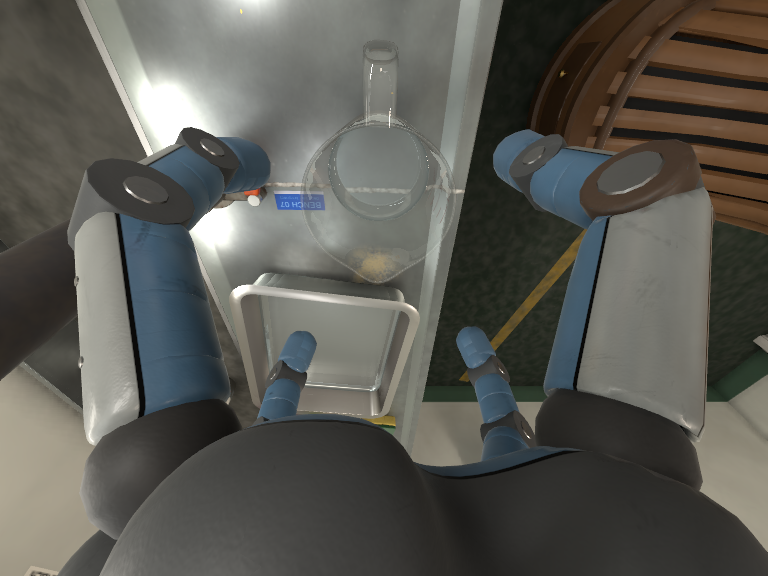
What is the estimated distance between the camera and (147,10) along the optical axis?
25.2 centimetres

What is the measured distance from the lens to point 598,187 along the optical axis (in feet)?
0.237

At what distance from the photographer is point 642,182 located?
0.209 feet

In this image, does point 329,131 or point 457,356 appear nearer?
point 329,131

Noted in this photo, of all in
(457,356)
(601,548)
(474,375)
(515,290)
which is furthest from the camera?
(457,356)

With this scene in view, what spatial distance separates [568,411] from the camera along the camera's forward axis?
0.167 feet

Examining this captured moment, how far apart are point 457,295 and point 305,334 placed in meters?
1.360

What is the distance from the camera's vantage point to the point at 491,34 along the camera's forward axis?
0.857 feet

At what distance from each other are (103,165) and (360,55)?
289mm

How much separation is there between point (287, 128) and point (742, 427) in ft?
10.070

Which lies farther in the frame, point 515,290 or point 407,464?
point 515,290

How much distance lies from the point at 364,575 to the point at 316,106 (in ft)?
1.171

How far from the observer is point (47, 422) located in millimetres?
475

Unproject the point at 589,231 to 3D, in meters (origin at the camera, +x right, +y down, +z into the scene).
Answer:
(0.050, -0.014, 0.069)

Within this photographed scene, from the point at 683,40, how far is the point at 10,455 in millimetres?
1476

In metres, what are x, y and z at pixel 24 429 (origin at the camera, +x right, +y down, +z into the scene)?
(-0.565, 0.222, 0.444)

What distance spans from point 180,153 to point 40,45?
0.364 metres

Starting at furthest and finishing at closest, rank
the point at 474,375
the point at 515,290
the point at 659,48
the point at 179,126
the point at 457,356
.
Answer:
the point at 457,356 → the point at 515,290 → the point at 659,48 → the point at 179,126 → the point at 474,375

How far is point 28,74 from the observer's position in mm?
279

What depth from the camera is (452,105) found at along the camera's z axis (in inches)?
11.75

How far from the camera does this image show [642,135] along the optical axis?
71.5cm

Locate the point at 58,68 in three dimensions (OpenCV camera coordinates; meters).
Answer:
(-0.318, -0.215, 0.276)

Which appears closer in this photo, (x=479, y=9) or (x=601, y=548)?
(x=601, y=548)
